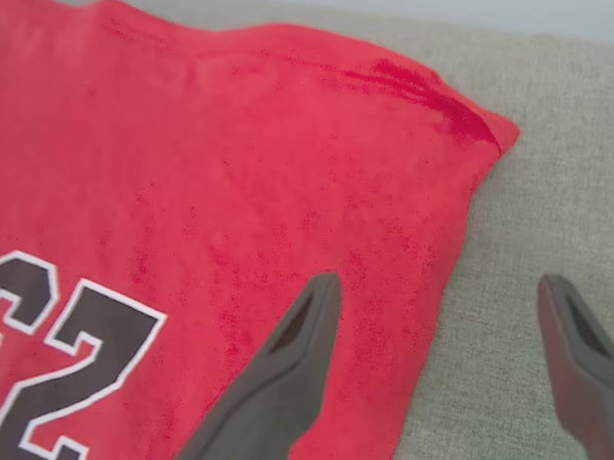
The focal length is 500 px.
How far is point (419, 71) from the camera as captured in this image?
0.223 metres

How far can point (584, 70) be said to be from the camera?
221mm

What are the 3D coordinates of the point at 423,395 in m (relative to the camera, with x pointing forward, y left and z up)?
(0.186, -0.043, -0.062)

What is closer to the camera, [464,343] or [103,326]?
[464,343]

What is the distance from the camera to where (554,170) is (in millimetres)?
203

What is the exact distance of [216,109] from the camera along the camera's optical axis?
0.259m

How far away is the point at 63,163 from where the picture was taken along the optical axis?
0.269m

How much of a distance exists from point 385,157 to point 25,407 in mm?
174

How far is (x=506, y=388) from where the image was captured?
7.01 inches

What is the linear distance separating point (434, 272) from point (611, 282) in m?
0.071

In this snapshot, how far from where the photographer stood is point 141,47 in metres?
0.289

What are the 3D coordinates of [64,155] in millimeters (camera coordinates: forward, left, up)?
(271, 113, 36)

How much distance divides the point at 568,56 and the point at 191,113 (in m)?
0.189

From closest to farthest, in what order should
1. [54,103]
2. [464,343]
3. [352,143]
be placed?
[464,343] < [352,143] < [54,103]

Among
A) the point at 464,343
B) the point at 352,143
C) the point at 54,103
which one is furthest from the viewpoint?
the point at 54,103

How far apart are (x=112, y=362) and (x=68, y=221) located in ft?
0.232

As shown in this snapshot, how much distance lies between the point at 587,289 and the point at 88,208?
0.221 meters

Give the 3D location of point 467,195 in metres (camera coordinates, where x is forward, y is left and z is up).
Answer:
(0.206, -0.067, 0.014)

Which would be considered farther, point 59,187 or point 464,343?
point 59,187

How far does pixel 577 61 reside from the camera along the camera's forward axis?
0.737 ft

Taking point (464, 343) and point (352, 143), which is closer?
point (464, 343)

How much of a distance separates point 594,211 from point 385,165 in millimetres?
93

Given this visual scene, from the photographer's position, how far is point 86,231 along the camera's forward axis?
25.1 centimetres
